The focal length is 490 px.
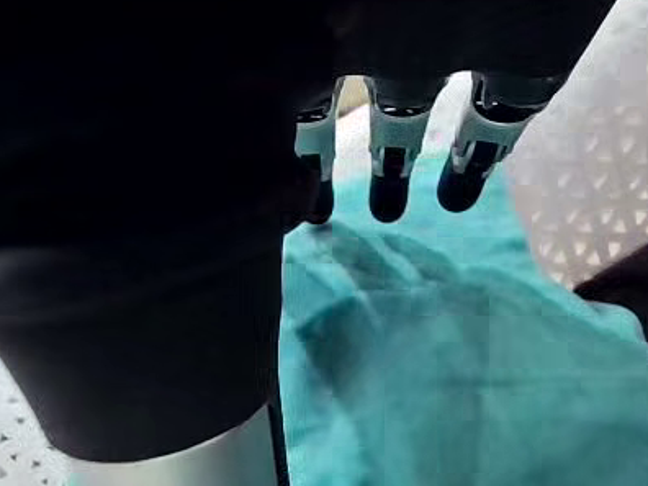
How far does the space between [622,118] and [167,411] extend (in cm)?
22.3

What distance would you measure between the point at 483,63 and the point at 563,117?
154 millimetres

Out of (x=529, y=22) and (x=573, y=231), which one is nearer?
(x=529, y=22)

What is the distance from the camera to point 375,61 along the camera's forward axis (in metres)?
0.076

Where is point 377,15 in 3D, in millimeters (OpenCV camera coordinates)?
(7, -28, 67)

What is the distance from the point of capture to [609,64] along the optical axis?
0.211 m

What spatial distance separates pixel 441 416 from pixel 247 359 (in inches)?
3.89

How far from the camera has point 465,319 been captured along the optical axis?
0.155m

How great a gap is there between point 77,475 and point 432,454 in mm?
99

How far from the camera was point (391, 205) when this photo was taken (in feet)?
0.521

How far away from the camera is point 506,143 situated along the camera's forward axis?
0.469 feet

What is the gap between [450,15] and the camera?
0.238 feet

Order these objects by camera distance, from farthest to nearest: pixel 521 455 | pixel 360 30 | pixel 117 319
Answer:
pixel 521 455
pixel 360 30
pixel 117 319

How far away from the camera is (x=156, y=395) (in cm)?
5.2

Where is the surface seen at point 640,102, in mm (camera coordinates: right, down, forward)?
(128, -56, 212)

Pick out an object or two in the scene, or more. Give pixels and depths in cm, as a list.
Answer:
- teal garment (511, 452): 12.8 cm

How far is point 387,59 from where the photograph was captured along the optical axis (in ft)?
0.253

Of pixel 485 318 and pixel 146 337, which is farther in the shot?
pixel 485 318
